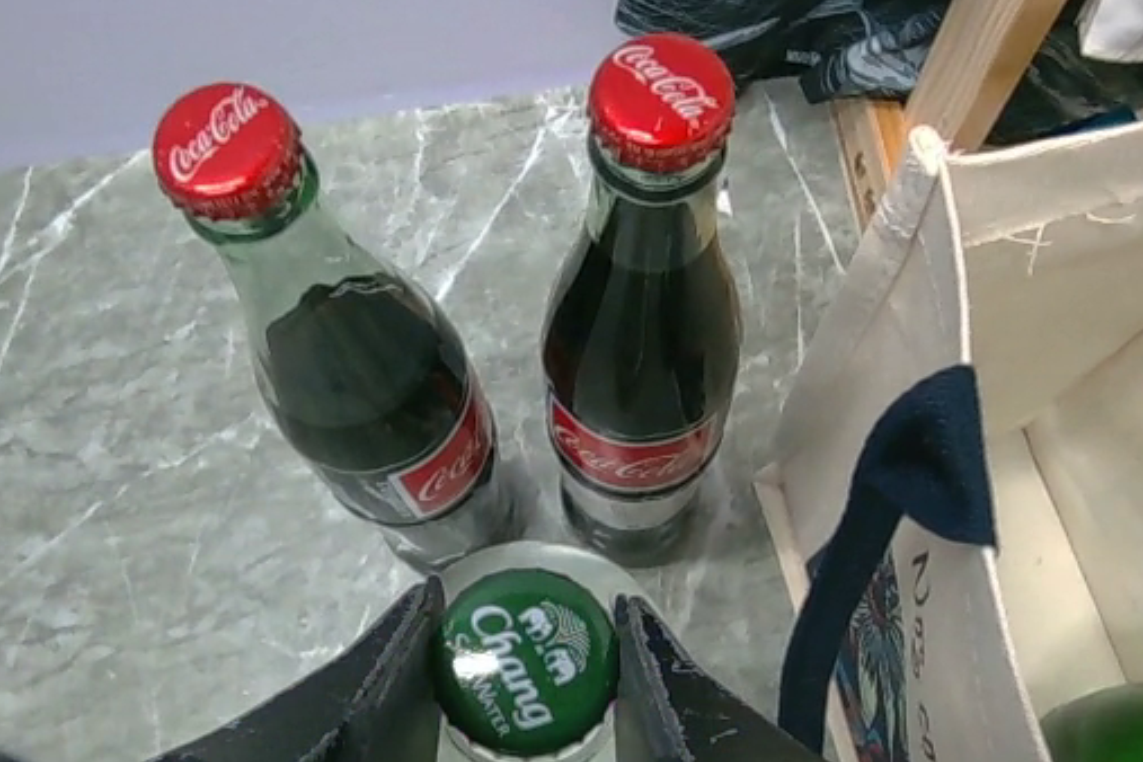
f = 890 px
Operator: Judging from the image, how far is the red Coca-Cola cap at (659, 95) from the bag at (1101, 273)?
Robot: Estimated: 162 mm.
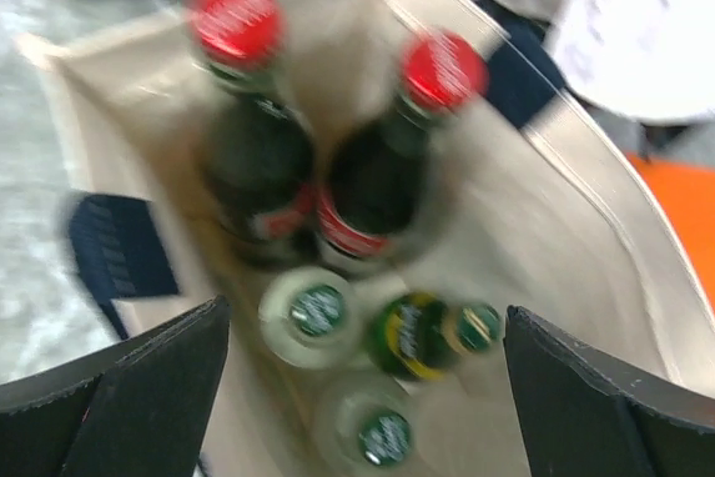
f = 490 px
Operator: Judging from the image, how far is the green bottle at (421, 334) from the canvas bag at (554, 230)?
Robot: Estimated: 99 mm.
